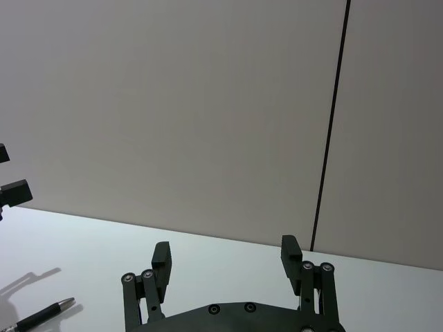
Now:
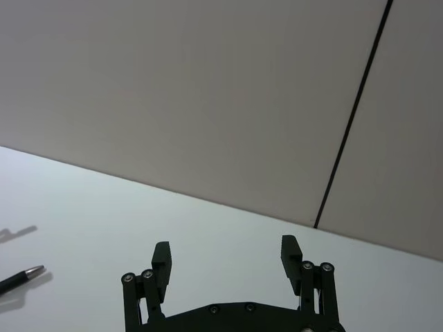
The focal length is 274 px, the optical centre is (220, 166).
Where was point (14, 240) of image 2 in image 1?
[40, 281]
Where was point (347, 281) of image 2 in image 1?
[346, 291]
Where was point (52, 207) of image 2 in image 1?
[73, 252]
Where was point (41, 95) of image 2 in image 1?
[67, 154]
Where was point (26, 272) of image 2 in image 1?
[59, 303]
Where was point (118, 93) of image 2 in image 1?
[138, 147]
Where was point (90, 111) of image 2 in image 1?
[111, 164]
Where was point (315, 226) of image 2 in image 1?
[311, 249]
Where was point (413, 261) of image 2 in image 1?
[397, 270]
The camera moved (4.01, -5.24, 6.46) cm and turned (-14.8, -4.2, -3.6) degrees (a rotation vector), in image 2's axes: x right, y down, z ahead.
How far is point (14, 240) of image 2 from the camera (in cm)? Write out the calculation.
Same point in image 1: (40, 281)
Lens distortion: small
Without the rotation = (40, 281) rotated by (14.8, 4.2, 3.6) degrees = (74, 192)
Disparity in x = 74 - 14 = 60 px
Pixels from centre = 74 - 220 = -146 px
Depth = (focal length * move right - pixels from centre * move ahead) / disparity = (274 * 4.01 - (-146) * 6.46) / 60 = (1098.74 - (-943.16)) / 60 = 2041.9 / 60 = 34.0 cm
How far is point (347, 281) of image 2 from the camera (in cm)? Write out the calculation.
Same point in image 1: (346, 291)
Lens distortion: small
Without the rotation = (346, 291) rotated by (14.8, 4.2, 3.6) degrees = (354, 223)
Disparity in y = 223 - 281 = -58 px
Pixels from centre = 223 - 166 = 57 px
Depth = (focal length * move down - pixels from centre * move ahead) / disparity = (274 * (-5.24) - 57 * 6.46) / (-58) = (-1435.76 - 368.22) / (-58) = -1803.98 / (-58) = 31.1 cm
